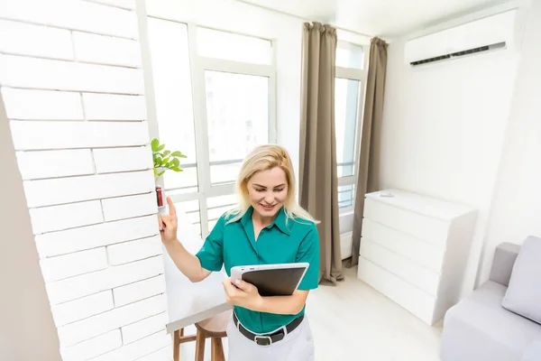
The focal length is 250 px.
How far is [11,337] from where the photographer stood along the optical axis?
2.01ft

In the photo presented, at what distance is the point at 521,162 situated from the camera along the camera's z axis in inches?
69.6

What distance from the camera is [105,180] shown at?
1.68 ft

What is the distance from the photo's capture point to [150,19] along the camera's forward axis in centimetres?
176

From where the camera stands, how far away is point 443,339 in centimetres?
163

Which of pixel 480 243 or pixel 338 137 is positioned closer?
pixel 480 243

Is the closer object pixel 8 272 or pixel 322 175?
pixel 8 272

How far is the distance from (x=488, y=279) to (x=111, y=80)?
2630 millimetres

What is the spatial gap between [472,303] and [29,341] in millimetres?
2207

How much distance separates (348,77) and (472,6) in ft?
3.36

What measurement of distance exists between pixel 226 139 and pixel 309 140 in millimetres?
749

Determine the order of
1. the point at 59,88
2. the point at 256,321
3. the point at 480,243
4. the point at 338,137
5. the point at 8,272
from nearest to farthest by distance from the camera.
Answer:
the point at 59,88 < the point at 8,272 < the point at 256,321 < the point at 480,243 < the point at 338,137

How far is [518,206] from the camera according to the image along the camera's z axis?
1817 mm

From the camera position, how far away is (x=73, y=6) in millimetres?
429

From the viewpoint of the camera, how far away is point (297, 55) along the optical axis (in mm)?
2156

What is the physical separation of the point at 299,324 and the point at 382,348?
1.26 meters

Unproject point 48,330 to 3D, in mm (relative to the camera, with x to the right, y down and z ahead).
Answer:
(-584, 394, 644)

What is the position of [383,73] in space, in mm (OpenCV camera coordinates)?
(1131, -1068, 2451)

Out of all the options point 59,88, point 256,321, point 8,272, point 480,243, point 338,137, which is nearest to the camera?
point 59,88

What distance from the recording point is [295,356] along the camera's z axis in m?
0.91

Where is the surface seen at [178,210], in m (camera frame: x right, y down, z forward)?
(-0.75, 0.25, 2.00)

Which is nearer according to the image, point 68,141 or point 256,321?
point 68,141

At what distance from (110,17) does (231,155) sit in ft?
6.00
